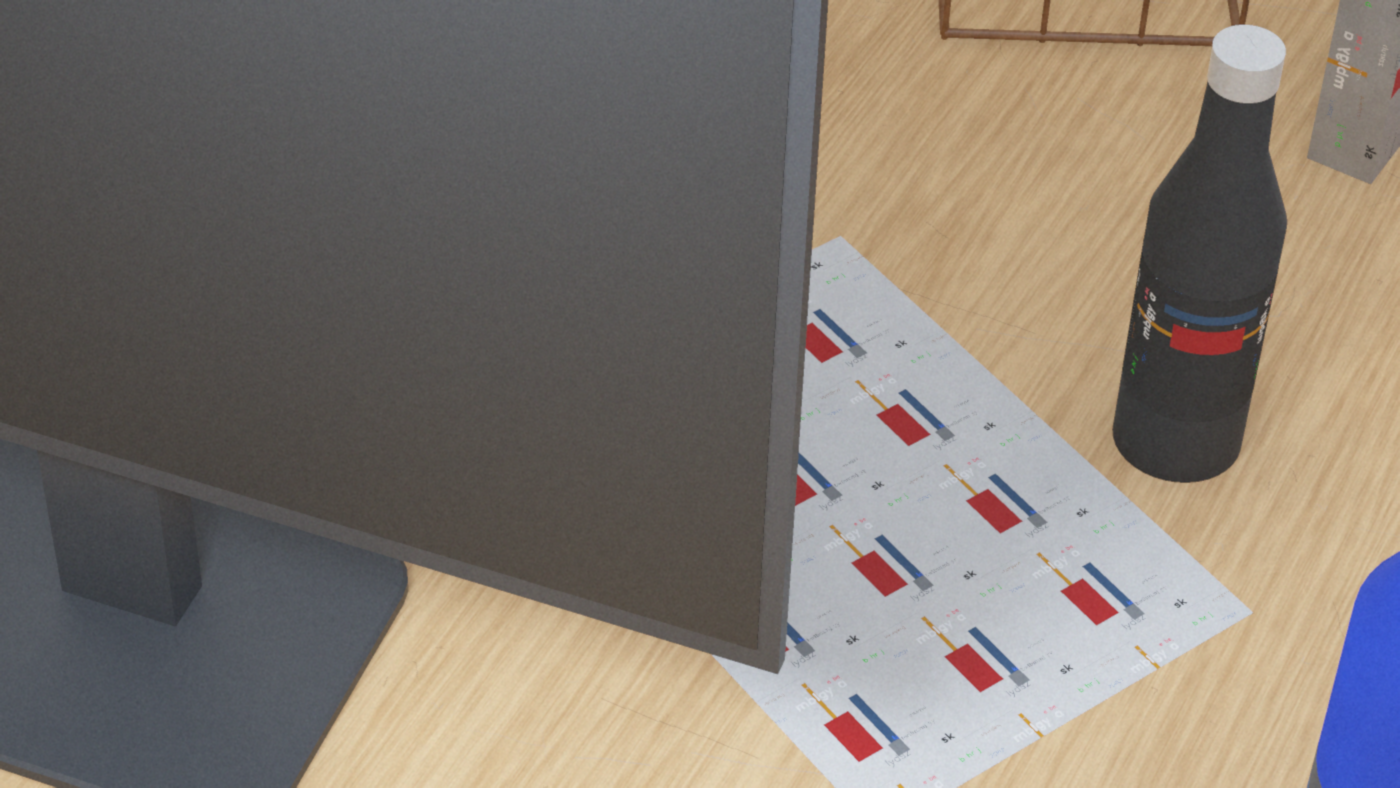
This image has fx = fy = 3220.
Kindly provide the distance between the bottle near (1207,275) and point (647,631). (Unit: m) Leave out the unit.
=> 0.31
How far does point (184,182) sit from point (377,757)? (Unit: m) Leave out the unit.
=> 0.29
What depth does the camera see the bottle near (1207,275) at? (Unit: m) Leave out the unit.
=> 1.38
Need depth of point (534,158) from the camera. (Unit: m) Leave out the unit.
=> 1.10
Find the distance between point (4,606) and the camera. (Unit: m) Leave out the unit.
=> 1.39
